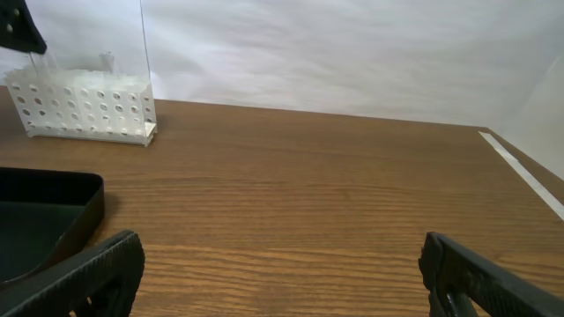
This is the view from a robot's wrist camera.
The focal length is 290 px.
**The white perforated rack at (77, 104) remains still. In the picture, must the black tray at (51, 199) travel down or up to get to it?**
up

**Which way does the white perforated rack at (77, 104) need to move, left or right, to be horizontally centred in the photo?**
right

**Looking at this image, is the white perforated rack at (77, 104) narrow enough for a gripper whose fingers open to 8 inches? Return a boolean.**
true

